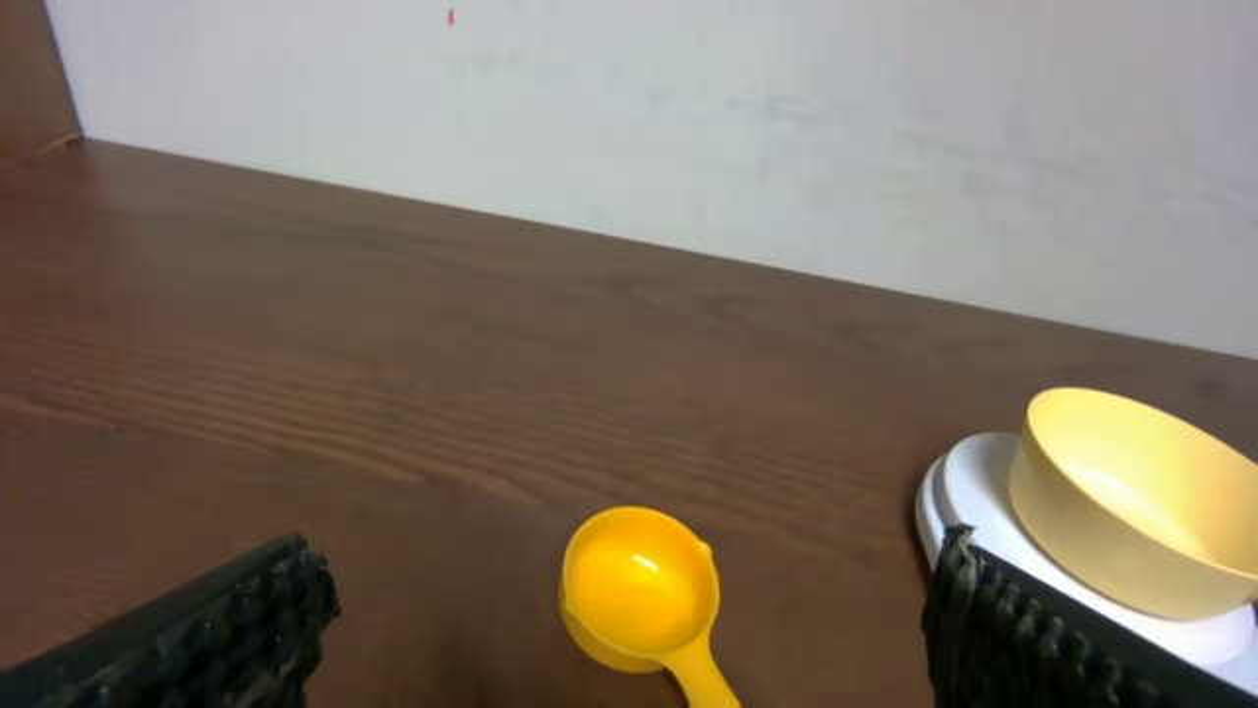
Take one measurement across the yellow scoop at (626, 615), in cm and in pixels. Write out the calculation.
Actual size ≈ 6.2 cm
Edges: (567, 625), (718, 600)
Size in pixels = √((718 - 567)² + (625 - 600)²) = 153 px
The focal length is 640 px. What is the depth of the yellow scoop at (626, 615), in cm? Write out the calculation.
Distance from the camera = focal length · actual size / size in pixels = 640 · 6.2 / 153 = 25.9 cm
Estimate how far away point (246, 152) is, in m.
0.604
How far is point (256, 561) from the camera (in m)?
0.083
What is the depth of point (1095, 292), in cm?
60.6
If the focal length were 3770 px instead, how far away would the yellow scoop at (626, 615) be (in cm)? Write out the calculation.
Distance from the camera = focal length · actual size / size in pixels = 3770 · 6.2 / 153 = 152.8 cm
